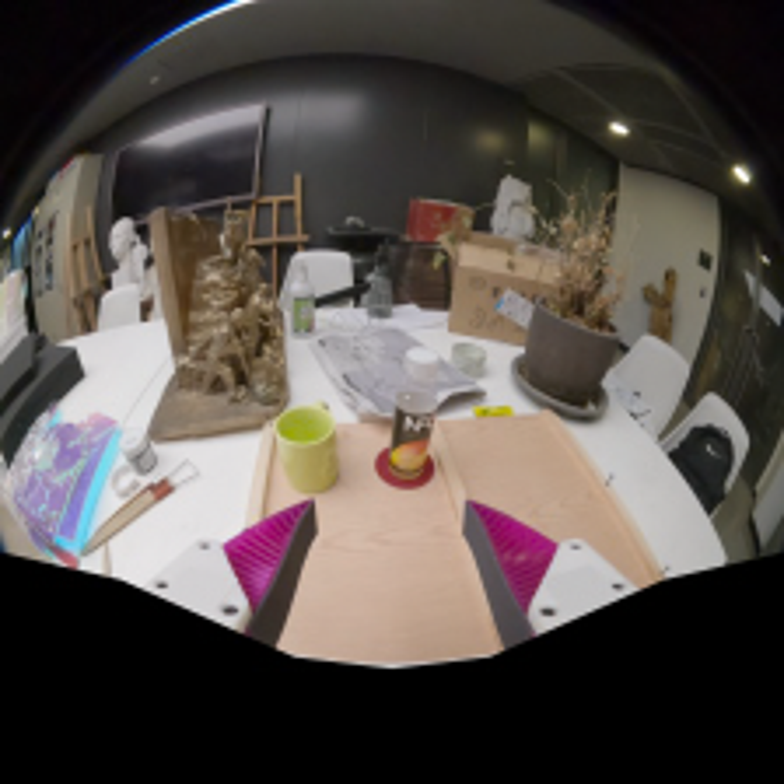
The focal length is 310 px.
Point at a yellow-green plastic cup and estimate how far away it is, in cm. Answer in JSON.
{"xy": [309, 449], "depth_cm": 34.7}
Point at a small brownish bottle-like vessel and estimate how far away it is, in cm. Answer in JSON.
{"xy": [411, 439], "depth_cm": 38.9}
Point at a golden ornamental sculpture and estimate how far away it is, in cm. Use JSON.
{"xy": [229, 316], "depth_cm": 46.0}
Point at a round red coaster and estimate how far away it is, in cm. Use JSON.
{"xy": [407, 481], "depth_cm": 42.8}
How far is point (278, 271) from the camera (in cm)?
215.2
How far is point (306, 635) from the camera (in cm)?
22.8
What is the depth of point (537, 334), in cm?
59.9
